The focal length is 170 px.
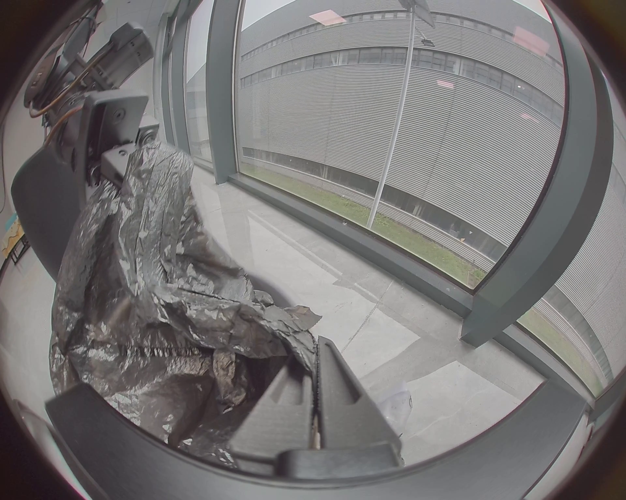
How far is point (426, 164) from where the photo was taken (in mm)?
357

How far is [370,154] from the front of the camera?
44.6 centimetres

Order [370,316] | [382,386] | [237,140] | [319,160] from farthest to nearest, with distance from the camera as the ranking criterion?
1. [237,140]
2. [319,160]
3. [370,316]
4. [382,386]

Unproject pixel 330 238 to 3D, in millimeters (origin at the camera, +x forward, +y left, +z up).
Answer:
(571, -59, 39)

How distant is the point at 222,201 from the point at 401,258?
31.46 inches

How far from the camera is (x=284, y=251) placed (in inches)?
20.00

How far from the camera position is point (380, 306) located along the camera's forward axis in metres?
0.385

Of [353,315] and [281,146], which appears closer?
[353,315]

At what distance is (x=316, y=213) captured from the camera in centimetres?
62.7

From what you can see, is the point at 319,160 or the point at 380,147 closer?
the point at 380,147

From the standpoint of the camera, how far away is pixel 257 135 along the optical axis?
708 millimetres

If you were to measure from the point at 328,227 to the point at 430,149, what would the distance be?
1.249ft

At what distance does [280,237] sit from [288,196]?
10.04 inches

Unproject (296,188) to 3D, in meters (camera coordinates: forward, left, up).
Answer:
(0.710, 0.072, 0.268)

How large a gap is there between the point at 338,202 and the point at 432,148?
35.3 cm

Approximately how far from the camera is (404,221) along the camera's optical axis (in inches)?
18.48

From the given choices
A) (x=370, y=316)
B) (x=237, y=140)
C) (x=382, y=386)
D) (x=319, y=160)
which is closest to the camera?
(x=382, y=386)

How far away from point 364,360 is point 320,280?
0.715 ft

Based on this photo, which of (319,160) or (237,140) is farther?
(237,140)

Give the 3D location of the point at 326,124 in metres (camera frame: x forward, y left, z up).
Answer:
(0.483, -0.047, 0.420)

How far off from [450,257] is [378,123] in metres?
0.434

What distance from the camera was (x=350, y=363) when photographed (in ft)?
0.957

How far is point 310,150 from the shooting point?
0.574 meters
